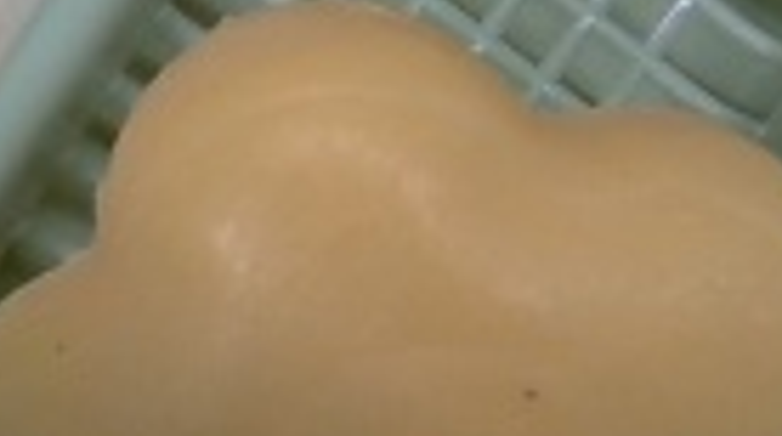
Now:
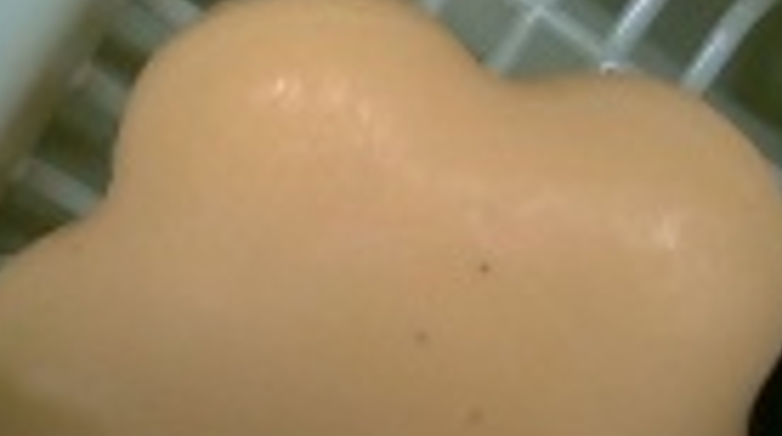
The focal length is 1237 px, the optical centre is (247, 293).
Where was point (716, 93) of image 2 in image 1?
out of view
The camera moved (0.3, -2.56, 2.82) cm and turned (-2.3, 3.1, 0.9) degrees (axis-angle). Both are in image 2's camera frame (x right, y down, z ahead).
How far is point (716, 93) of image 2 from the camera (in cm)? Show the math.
Same point in image 1: out of view, so can't triangulate
Depth ~ 12.6 cm
